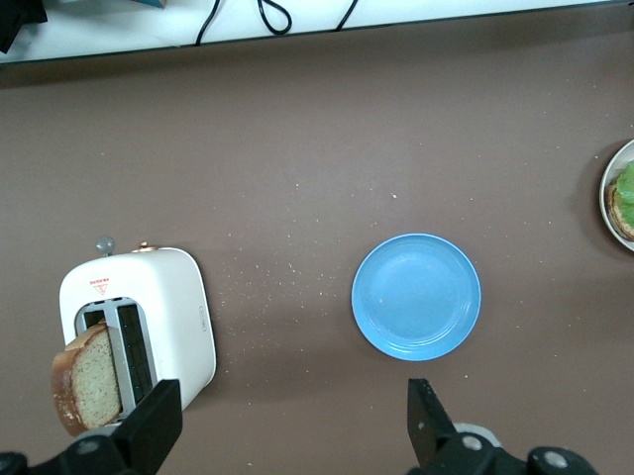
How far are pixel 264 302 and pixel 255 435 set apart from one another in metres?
0.220

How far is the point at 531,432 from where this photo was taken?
0.613 metres

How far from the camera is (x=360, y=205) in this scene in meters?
0.612

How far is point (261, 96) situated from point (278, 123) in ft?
0.169

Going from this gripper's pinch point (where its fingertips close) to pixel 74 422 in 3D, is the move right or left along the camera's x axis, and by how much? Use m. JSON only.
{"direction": "left", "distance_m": 0.243}

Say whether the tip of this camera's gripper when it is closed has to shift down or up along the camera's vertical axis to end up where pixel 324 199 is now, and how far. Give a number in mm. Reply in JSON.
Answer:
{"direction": "up", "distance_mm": 130}

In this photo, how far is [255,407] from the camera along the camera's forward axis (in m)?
0.622

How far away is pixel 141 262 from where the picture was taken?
466 millimetres

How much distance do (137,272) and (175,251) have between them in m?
0.127

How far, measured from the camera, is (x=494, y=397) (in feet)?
2.012

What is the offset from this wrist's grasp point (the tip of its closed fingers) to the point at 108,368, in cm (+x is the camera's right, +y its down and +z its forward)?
(-24.4, 9.0, 29.2)

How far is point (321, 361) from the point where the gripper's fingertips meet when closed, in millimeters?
473

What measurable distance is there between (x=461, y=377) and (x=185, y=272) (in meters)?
0.460

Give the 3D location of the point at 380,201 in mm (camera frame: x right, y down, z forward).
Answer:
(96, -64, 611)

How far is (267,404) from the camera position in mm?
621

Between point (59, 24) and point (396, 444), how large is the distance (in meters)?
0.863

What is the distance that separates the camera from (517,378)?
61.2cm

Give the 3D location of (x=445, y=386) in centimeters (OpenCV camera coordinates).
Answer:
(20.1, 23.3, 61.5)

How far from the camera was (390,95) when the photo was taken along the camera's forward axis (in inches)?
23.88

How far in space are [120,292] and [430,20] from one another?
60.1cm

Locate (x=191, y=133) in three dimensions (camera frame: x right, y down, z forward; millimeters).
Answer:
(-207, -175, 614)

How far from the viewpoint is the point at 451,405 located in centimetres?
61.5
